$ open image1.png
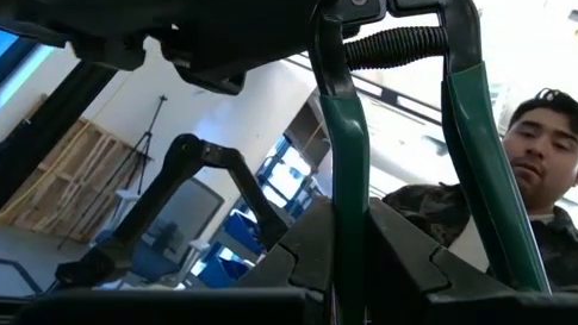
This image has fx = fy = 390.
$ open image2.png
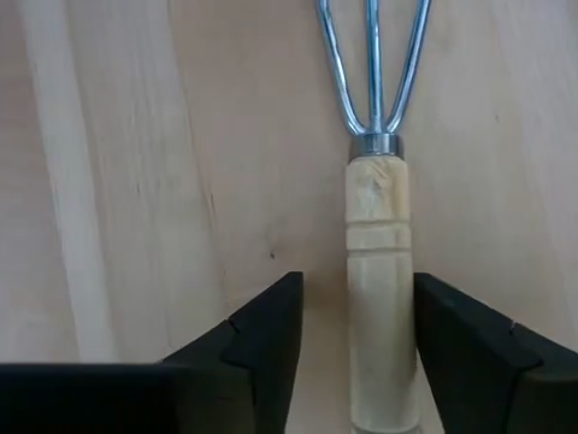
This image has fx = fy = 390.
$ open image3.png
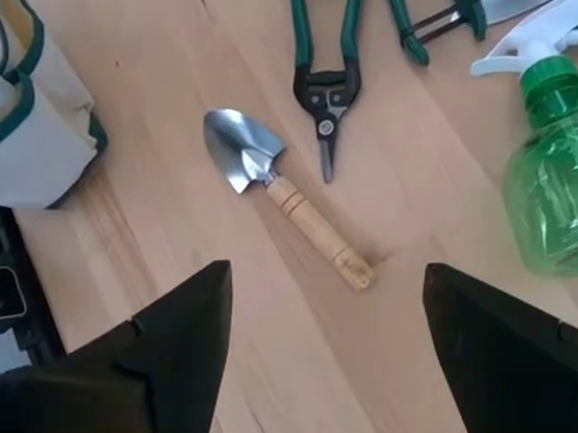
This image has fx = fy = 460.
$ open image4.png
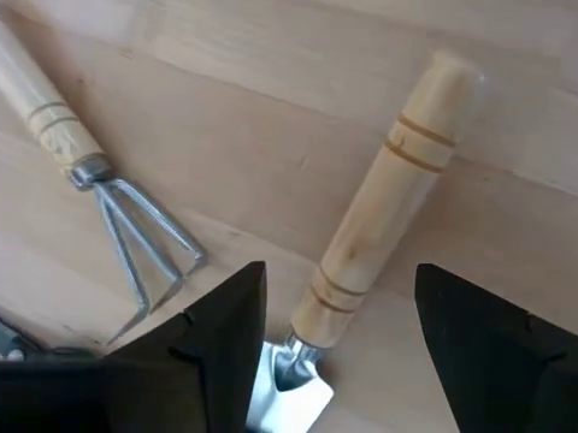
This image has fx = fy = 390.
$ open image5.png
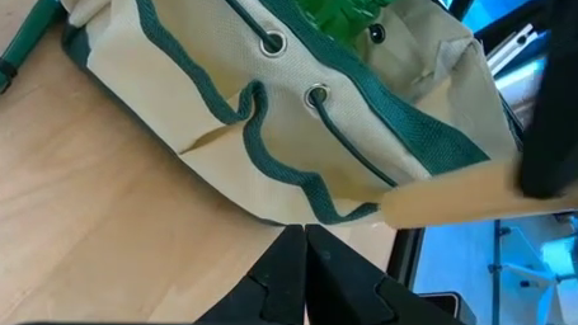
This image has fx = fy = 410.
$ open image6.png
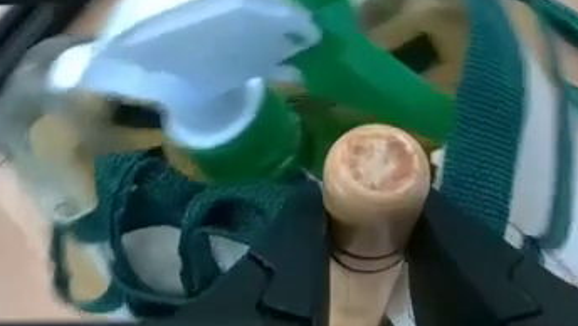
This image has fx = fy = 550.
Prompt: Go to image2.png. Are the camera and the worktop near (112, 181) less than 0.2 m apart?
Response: yep

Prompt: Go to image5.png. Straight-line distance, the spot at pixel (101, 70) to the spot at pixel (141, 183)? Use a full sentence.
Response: The actual distance between the spot at pixel (101, 70) and the spot at pixel (141, 183) is close to 0.06 m.

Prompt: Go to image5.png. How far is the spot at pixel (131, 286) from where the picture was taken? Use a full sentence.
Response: By my estimate, the spot at pixel (131, 286) is 0.19 m from the camera.

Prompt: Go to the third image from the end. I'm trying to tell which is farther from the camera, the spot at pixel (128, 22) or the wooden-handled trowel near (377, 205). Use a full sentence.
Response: Checking the spot at pixel (128, 22) against the wooden-handled trowel near (377, 205), the farther from the camera turns out to be the spot at pixel (128, 22).

